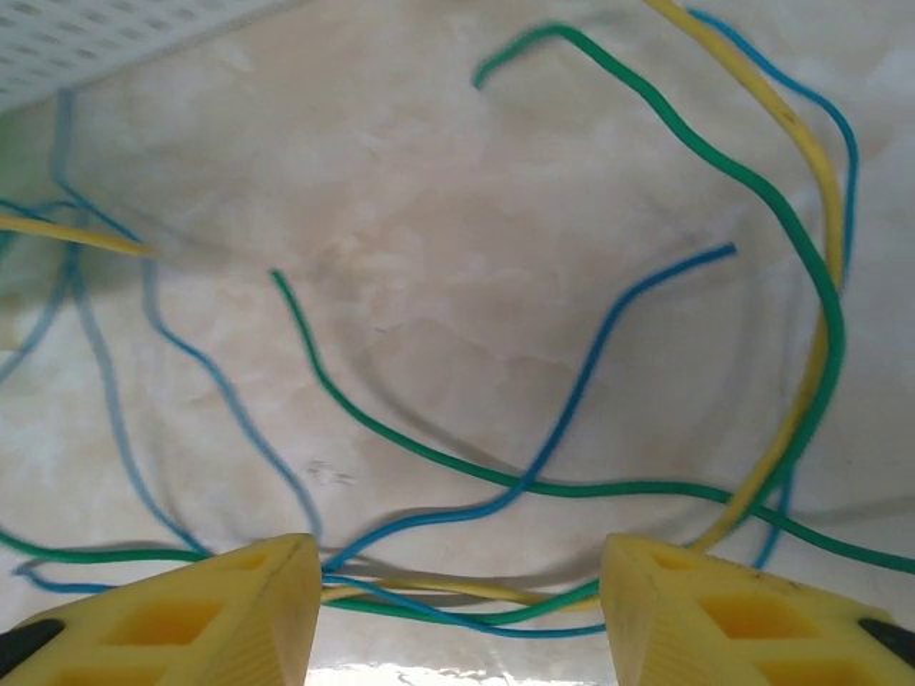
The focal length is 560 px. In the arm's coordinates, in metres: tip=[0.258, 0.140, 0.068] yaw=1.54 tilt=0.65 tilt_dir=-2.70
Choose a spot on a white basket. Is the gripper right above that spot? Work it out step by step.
White basket: at (59, 43)
Where the gripper would land: (534, 506)
Gap right in the picture ≈ -0.143 m
Gap up in the picture ≈ 0.144 m
Picture right, in the arm's axes = (cos(yaw), sin(yaw)) = (cos(1.54), sin(1.54)) = (0.031, 1.000)
Picture up, in the arm's axes = (-sin(yaw), cos(yaw)) = (-1.000, 0.031)
Move = gap right × picture right + gap up × picture up = -0.143 × (0.031, 1.000) + 0.144 × (-1.000, 0.031) = (-0.148, -0.139) m
Goal = tip + move = (0.258, 0.140) + (-0.148, -0.139) = (0.110, 0.001) m
Distance to move = √((-0.148)² + (-0.139)²) = 0.203 m
Lined up (within 0.02 m)? 0.203 ≥ 0.02, so no
